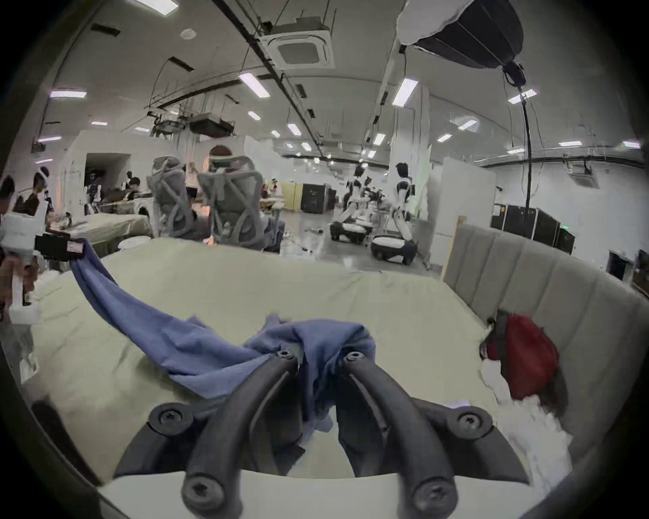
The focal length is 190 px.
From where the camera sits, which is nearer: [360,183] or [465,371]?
[465,371]

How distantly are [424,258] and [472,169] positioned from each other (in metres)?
1.67

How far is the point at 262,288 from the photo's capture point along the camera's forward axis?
66.9 cm

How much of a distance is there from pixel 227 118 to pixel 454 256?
26.729ft

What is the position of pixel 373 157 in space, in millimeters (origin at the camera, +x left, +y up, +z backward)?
(-1887, 3989, -6682)

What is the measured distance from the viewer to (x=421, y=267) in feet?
9.04

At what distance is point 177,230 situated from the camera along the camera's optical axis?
1.38m

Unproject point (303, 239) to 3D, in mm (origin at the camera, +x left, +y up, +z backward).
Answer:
(389, 367, -3487)

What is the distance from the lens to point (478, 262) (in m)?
0.64

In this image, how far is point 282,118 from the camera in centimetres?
584.3

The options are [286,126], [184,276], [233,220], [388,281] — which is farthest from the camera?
[286,126]

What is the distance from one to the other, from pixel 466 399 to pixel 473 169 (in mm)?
3139

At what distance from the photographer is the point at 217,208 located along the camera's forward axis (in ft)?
4.06

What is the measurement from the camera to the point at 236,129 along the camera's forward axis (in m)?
5.86

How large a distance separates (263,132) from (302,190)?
296.3 centimetres

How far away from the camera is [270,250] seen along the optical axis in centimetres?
180.8

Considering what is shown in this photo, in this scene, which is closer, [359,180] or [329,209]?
[359,180]

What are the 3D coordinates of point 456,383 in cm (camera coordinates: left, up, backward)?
(-30.2, -28.3, -31.2)

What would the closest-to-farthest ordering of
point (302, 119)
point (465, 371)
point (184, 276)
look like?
point (465, 371) → point (184, 276) → point (302, 119)

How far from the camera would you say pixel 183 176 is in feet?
3.85

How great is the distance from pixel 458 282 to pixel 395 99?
4496 millimetres

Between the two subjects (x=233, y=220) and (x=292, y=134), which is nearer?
(x=233, y=220)

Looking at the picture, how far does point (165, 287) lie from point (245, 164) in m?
0.89
